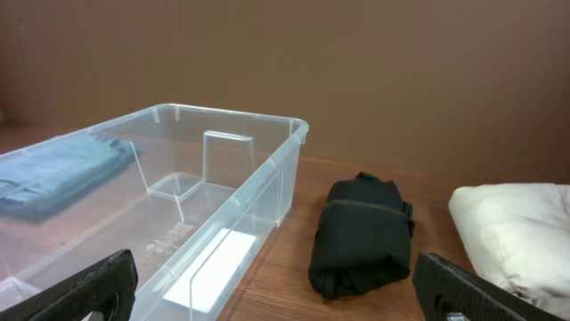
Taken left-right from the claw, the black cloth @ (x=362, y=237) is located nine centimetres right.
The left/right displacement of the container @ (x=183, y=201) relative to the tool tip is sixteen centimetres left.
The camera sees the black cloth @ (x=362, y=237) at a depth of thirty-two centimetres.
